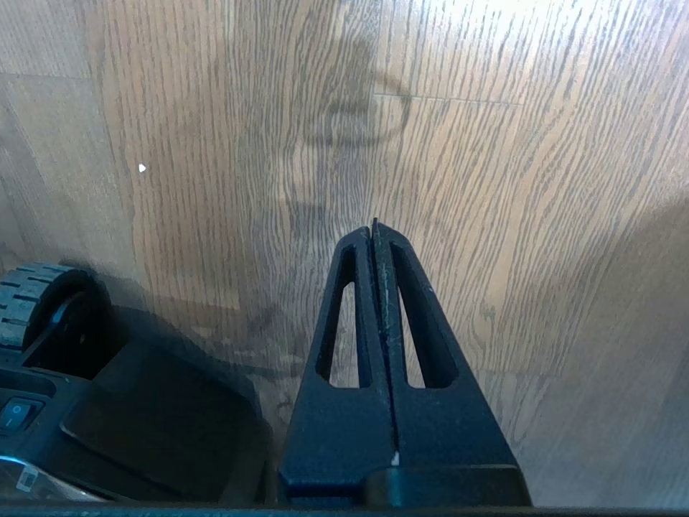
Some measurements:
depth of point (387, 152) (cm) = 42.0
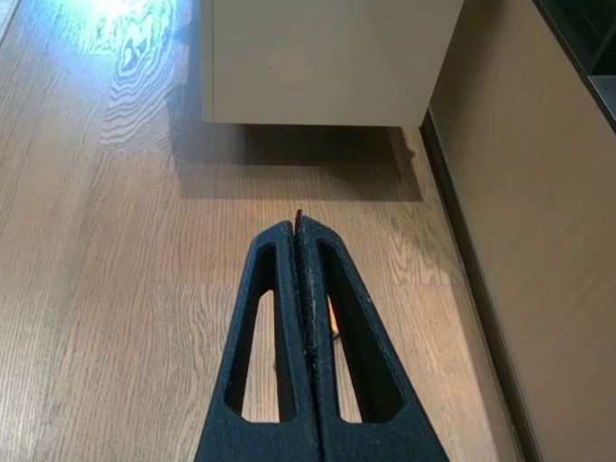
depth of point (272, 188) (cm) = 104.4
